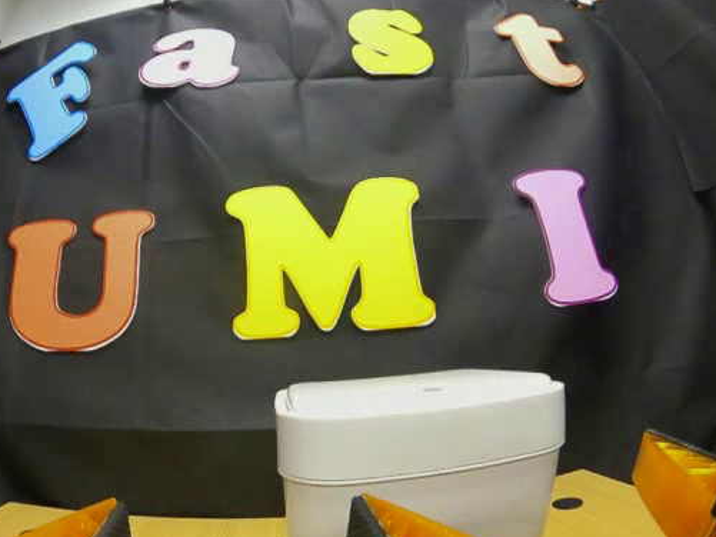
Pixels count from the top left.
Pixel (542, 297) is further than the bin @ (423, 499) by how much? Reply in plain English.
Pixel (542, 297) is farther from the camera than the bin @ (423, 499) by 53.7 cm.
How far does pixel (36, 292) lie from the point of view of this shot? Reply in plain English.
From the lens, pixel (36, 292) is about 61.8 cm away.
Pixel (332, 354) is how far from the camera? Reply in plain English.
Pixel (332, 354) is at a depth of 67.8 cm.
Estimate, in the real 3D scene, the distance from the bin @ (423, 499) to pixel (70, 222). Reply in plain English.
Measured point to point, the bin @ (423, 499) and pixel (70, 222) are 73.9 cm apart.
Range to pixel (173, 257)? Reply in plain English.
The distance from the camera to pixel (173, 257) is 67.8 cm.
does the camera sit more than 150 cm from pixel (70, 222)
nope
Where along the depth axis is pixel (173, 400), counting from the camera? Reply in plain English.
The estimated depth of pixel (173, 400) from the camera is 61.3 cm.
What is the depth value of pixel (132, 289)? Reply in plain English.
Seen from the camera, pixel (132, 289) lies at a depth of 65.2 cm.
